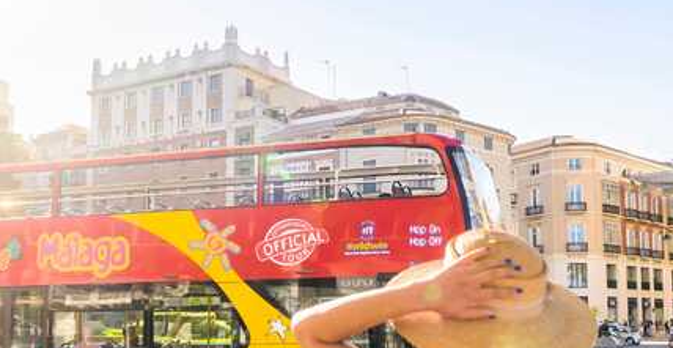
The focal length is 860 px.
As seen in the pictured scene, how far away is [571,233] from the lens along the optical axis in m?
67.5

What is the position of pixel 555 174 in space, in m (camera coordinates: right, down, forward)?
(16.91, 0.03, 67.79)

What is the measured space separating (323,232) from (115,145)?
69.5m

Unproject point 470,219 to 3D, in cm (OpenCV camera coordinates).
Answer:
(156, 53, 1013)

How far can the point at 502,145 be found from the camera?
66.3 metres

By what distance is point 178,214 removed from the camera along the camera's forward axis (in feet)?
36.0

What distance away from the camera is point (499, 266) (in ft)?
6.23

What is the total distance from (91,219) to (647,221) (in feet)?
223

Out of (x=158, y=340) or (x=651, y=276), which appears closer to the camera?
(x=158, y=340)

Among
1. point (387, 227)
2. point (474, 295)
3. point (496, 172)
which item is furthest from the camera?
point (496, 172)

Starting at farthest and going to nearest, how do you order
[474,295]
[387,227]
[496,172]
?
[496,172] > [387,227] > [474,295]

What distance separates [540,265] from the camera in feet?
6.38

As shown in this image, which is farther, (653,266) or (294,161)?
(653,266)

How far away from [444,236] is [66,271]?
16.5ft

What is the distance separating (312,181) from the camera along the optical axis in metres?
10.7

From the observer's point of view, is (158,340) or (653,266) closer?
(158,340)

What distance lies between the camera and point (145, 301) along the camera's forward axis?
10.9 m

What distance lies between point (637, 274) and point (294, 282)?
65.9 m

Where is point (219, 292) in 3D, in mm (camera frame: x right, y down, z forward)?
(-1458, 1466, 10614)

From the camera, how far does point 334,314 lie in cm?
216

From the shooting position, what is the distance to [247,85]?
70931 millimetres

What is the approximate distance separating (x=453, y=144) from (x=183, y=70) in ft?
213

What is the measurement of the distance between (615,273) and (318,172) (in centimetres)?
6276
